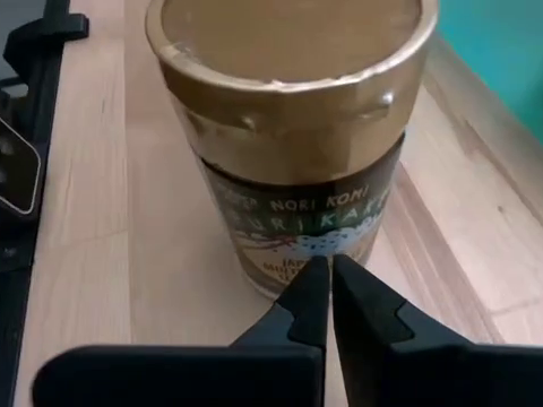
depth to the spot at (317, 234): 10 centimetres
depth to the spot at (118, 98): 24 centimetres
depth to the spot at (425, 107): 21 centimetres
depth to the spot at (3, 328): 16 centimetres
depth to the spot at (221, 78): 6 centimetres
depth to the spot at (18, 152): 18 centimetres
